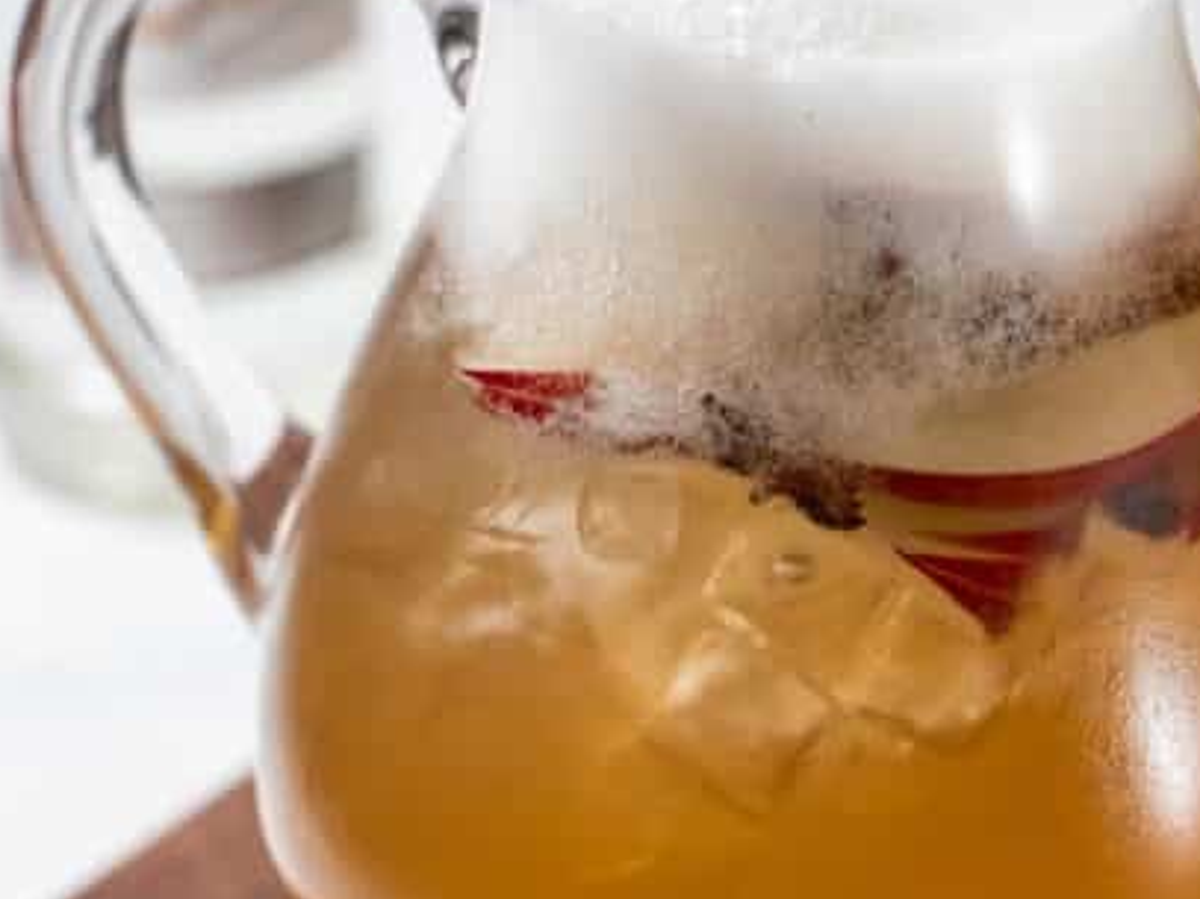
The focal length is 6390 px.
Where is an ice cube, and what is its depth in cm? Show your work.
Position in the image: (918, 664)
Edges: (827, 641), (1006, 691)
Apparent span = √((1006 − 827)² + (691 − 641)²) = 186 px
Physical span ≈ 2.2 cm
Depth = focal length × physical span / apparent span = 6390 × 2.2 / 186 = 75.6 cm
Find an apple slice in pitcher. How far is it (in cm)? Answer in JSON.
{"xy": [1118, 476], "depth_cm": 78.5}
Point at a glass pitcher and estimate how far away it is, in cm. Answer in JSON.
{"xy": [800, 452], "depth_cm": 77.4}
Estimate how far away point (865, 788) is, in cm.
77.2
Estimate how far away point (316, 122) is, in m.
1.196
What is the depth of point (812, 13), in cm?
77.8
